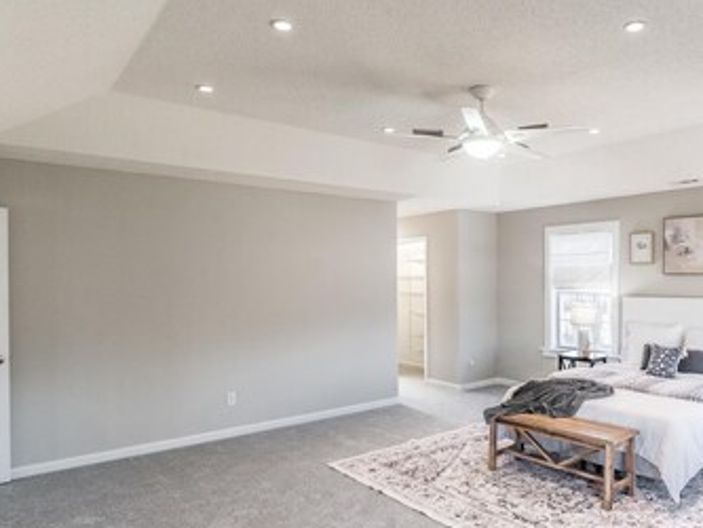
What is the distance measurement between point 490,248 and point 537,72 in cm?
430

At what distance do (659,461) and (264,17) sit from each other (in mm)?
3437

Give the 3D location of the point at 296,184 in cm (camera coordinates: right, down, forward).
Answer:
(-46, -74, 564)

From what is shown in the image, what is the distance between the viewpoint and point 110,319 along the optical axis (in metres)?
5.17

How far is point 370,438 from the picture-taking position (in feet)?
17.2

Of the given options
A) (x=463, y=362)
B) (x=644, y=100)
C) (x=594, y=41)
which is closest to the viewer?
(x=594, y=41)

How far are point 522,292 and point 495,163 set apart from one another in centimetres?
178

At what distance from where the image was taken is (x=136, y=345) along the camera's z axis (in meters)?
5.26

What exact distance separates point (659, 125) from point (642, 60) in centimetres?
165

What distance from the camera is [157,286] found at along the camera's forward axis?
211 inches

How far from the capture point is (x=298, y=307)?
603 cm

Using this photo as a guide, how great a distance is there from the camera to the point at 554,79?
354 centimetres

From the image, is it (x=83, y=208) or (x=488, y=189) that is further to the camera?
(x=488, y=189)

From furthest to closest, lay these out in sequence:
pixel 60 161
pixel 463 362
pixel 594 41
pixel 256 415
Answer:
pixel 463 362
pixel 256 415
pixel 60 161
pixel 594 41

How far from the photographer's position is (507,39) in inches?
118

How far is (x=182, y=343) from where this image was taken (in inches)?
215

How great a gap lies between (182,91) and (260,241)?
179cm

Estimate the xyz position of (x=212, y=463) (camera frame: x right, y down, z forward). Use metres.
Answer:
(-1.05, 1.59, 4.82)

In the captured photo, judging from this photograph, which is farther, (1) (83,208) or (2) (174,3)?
(1) (83,208)

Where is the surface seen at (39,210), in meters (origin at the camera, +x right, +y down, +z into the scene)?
(-2.28, -0.40, 4.94)

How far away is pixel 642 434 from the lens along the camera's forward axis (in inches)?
136

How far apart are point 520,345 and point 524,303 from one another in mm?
566

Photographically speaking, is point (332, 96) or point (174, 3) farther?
point (332, 96)
